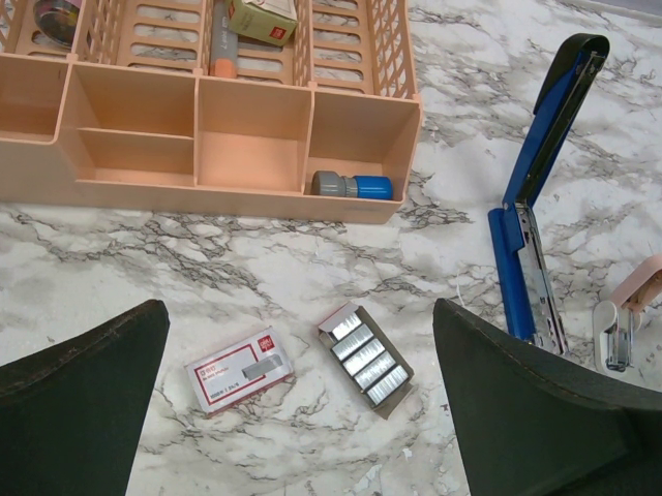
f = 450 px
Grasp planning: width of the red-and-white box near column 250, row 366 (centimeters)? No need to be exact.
4 cm

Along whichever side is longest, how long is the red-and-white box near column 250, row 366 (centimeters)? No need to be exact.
7 cm

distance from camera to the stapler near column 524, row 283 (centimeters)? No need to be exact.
38 cm

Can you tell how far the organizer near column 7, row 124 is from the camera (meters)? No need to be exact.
0.35 m

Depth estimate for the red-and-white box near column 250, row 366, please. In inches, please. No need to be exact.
12 in

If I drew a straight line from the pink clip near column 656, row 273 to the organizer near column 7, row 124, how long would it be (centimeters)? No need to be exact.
53 cm

